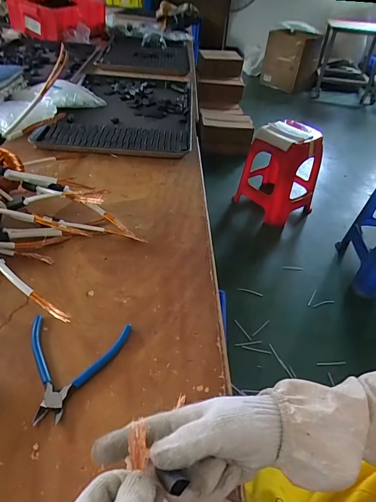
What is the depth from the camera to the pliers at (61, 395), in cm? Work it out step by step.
Edge pixels: (37, 315), (36, 424)
Physical span parallel to the image plane ≈ 13.3 cm
Apparent span = √((37 − 36)² + (424 − 315)²) = 109 px
Focal length ≈ 340 px
Depth = focal length × physical span / apparent span = 340 × 13.3 / 109 = 41.5 cm
